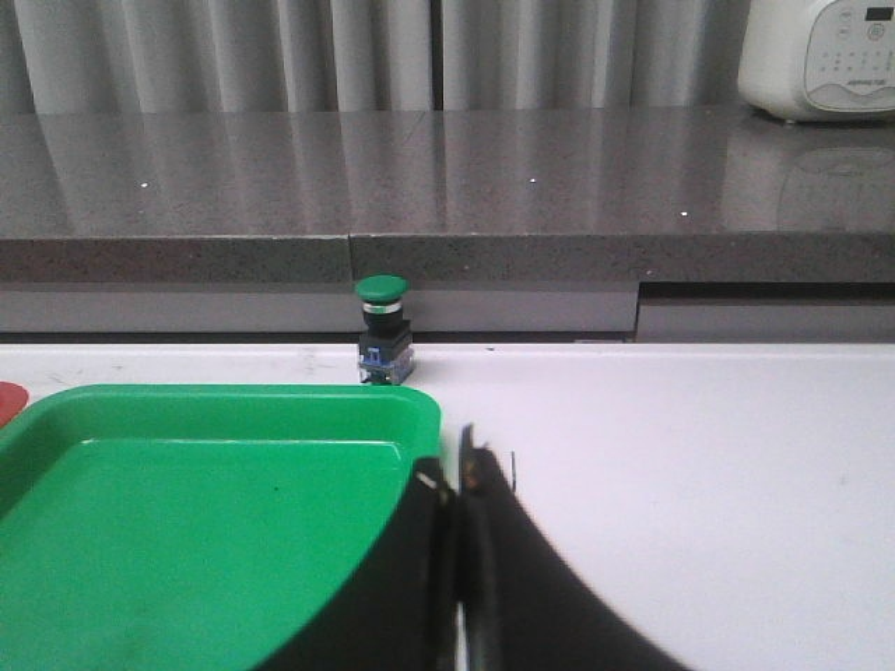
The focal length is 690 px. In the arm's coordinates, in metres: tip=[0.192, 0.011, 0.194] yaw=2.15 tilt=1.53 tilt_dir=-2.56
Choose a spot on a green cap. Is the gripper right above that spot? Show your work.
Green cap: pixel (378, 287)
Spot straight below the gripper: below the image
Offset right in the image ≈ -0.058 m
Offset up in the image ≈ 0.361 m
Image right, in the arm's axes = (cos(yaw), sin(yaw)) = (cos(2.15), sin(2.15)) = (-0.547, 0.837)
Image up, in the arm's axes = (-sin(yaw), cos(yaw)) = (-0.837, -0.547)
Move = offset right × image right + offset up × image up = -0.058 × (-0.547, 0.837) + 0.361 × (-0.837, -0.547) = (-0.270, -0.246) m
New position = tip + move = (0.192, 0.011) + (-0.270, -0.246) = (-0.078, -0.235) m
Length of the move = √((-0.270)² + (-0.246)²) = 0.365 m
Lined up (within 0.02 m)? 0.365 ≥ 0.02, so no
